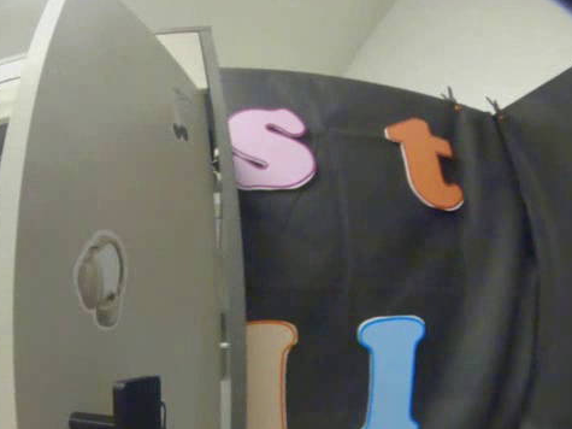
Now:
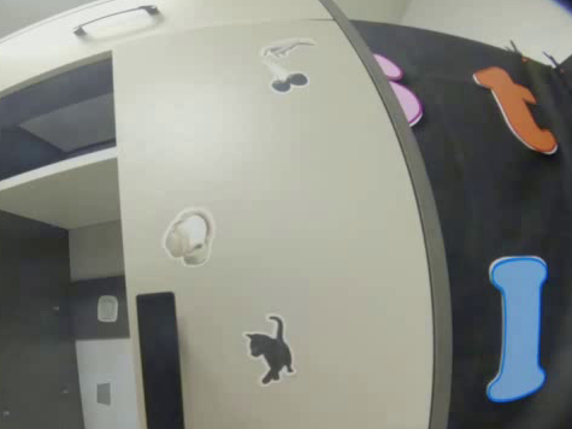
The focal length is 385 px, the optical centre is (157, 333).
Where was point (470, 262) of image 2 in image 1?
[337, 322]
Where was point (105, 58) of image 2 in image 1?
[3, 123]
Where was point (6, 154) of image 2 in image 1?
out of view
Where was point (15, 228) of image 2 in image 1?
out of view
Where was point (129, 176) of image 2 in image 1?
out of view
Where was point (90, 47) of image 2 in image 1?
out of view
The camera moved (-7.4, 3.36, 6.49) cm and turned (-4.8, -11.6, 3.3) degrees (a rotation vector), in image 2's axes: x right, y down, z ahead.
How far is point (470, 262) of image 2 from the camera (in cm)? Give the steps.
In image 1: (337, 322)
Lens distortion: too large to triangulate
Depth by eye ≈ 44.2 cm
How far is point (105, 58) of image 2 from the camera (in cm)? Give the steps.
In image 1: (3, 123)
Lens distortion: too large to triangulate
Depth by eye ≈ 32.7 cm
